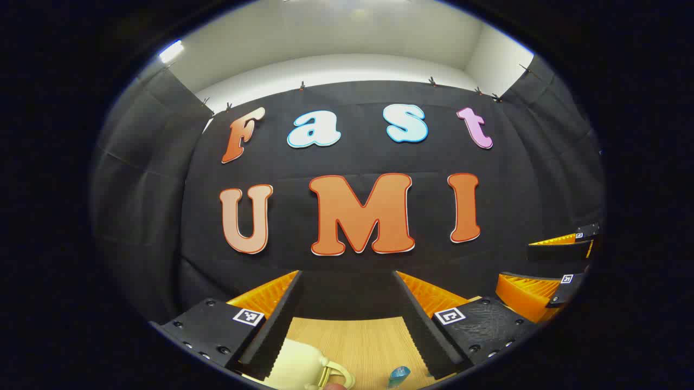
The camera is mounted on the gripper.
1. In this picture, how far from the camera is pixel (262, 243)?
The camera is 11.3in from pixel (262, 243).
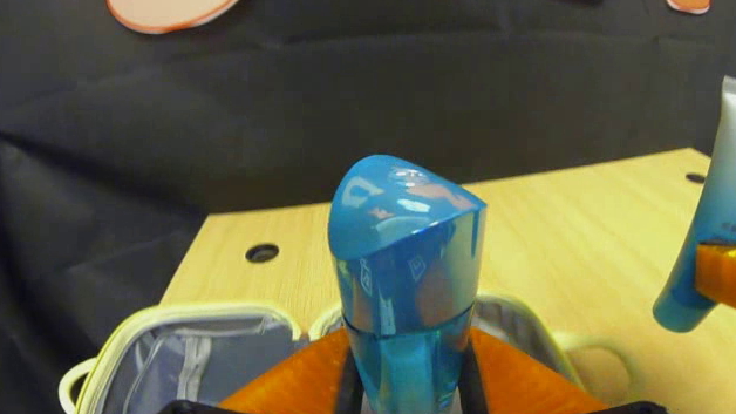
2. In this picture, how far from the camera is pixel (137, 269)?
The camera is 27.3in from pixel (137, 269).
